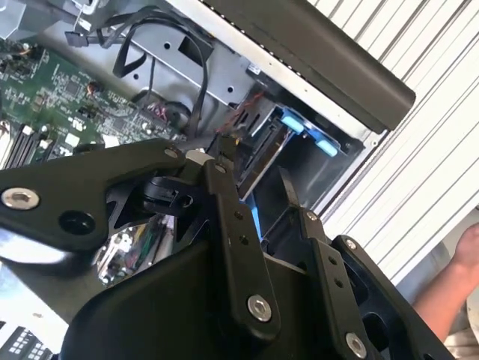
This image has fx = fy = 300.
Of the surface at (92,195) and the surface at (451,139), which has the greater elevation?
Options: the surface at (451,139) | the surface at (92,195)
the surface at (92,195)
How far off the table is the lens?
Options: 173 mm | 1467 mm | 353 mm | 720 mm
353 mm
